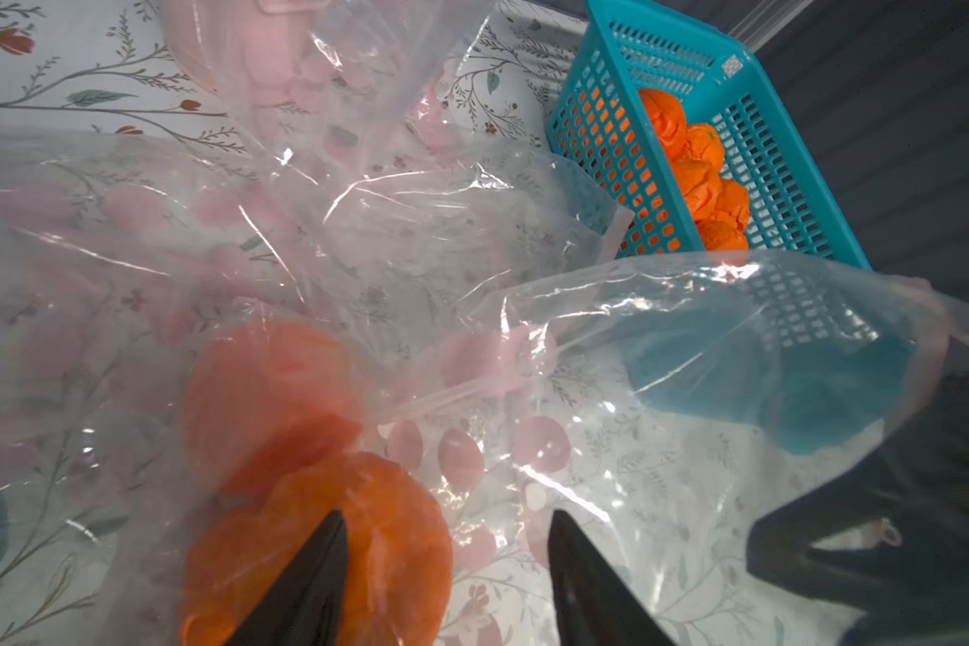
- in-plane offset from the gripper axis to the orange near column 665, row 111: right by 211 millimetres, then up by 97 millimetres
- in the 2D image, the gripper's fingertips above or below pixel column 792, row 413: below
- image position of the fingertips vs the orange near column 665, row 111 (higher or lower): lower
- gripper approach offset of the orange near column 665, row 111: 337 millimetres
